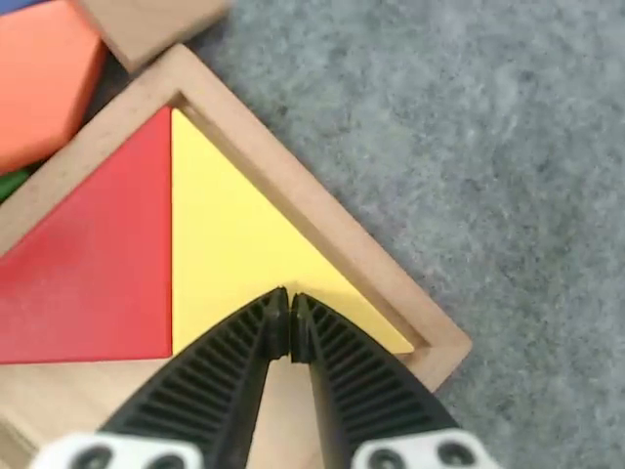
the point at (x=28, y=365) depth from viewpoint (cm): 14.2
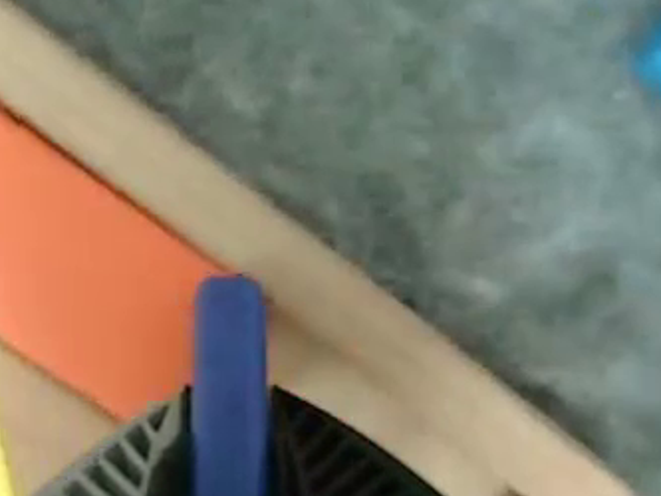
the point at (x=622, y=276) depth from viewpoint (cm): 12.2
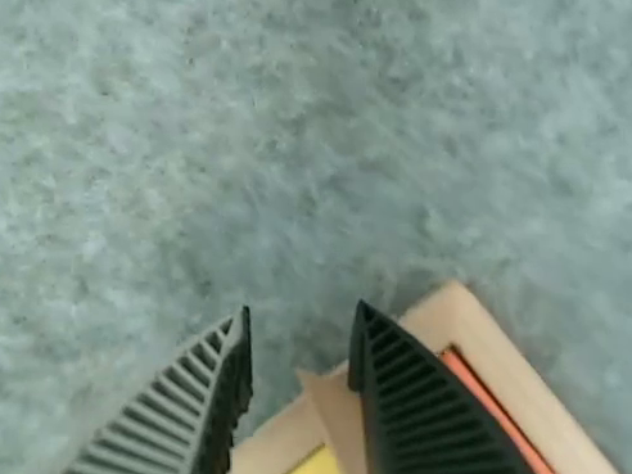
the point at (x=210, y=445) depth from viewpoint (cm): 8.9
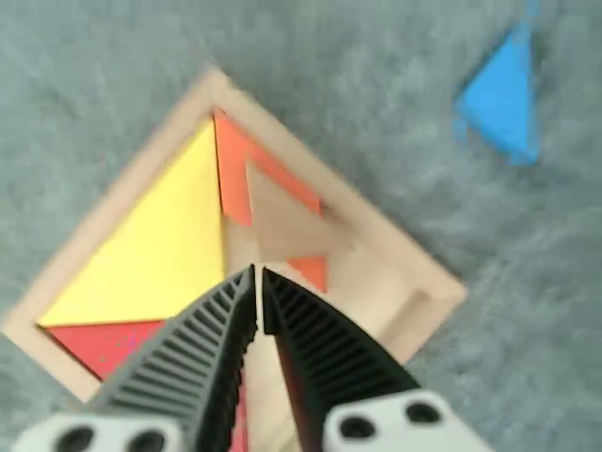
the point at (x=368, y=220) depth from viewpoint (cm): 14.1
